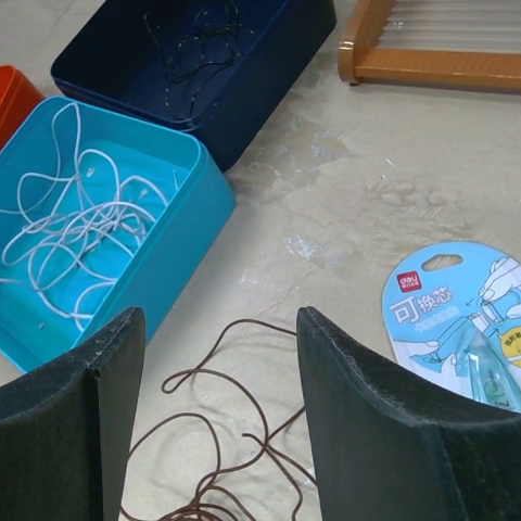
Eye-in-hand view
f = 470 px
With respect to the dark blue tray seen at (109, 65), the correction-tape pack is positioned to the right in the frame.
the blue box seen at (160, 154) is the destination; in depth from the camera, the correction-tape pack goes farther
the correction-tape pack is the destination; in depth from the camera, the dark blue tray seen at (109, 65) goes closer
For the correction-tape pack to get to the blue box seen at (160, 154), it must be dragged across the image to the left.
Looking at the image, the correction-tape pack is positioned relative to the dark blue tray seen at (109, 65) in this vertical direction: down.
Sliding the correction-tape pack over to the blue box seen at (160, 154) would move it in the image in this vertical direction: up.
